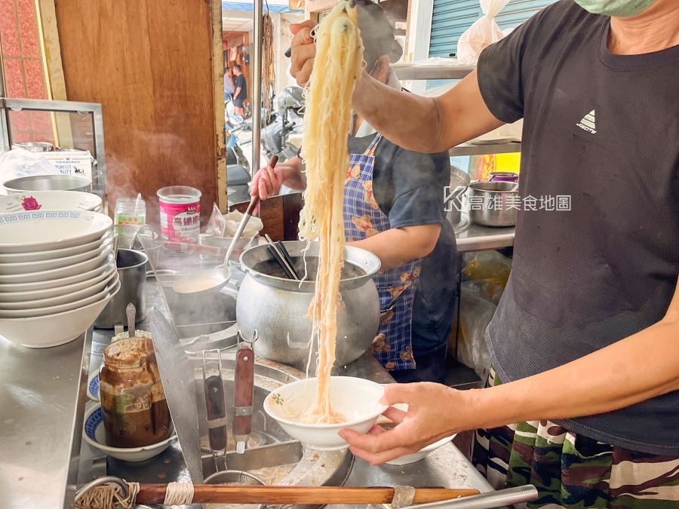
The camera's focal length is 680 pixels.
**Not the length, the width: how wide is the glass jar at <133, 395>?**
8.1 cm.

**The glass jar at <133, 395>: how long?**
13.9 cm.

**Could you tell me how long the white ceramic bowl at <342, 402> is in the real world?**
15.7 cm.

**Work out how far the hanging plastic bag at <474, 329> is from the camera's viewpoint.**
211.6 cm.

